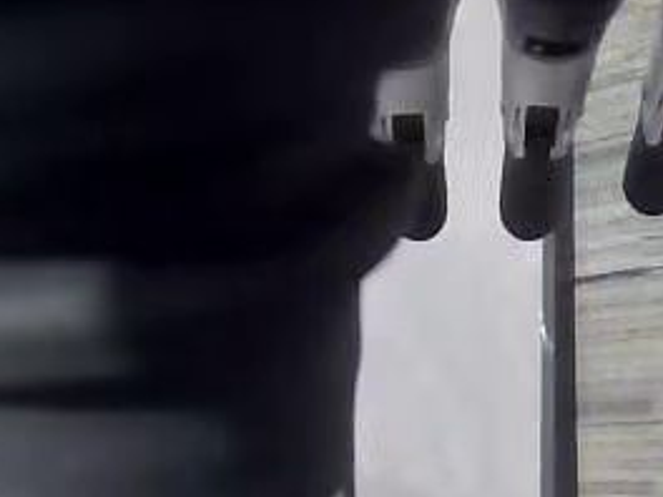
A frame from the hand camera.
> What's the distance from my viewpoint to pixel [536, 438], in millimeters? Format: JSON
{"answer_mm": 609}
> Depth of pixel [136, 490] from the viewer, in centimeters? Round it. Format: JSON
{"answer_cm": 5}
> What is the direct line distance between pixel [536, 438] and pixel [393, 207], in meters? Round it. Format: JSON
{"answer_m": 0.59}
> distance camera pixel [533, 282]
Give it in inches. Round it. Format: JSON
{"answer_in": 25}
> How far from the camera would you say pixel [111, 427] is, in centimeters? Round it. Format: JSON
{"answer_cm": 5}
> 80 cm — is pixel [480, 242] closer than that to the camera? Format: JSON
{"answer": true}
